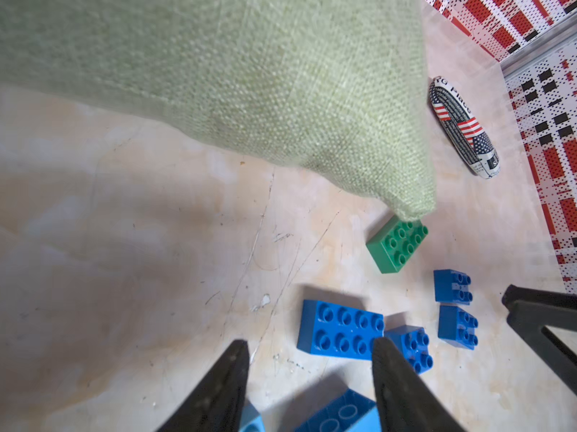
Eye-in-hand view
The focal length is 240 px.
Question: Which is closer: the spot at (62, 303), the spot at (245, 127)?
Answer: The spot at (245, 127)

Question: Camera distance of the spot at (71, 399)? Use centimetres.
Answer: ~12.2 centimetres

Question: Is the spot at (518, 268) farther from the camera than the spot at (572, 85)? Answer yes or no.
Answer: No

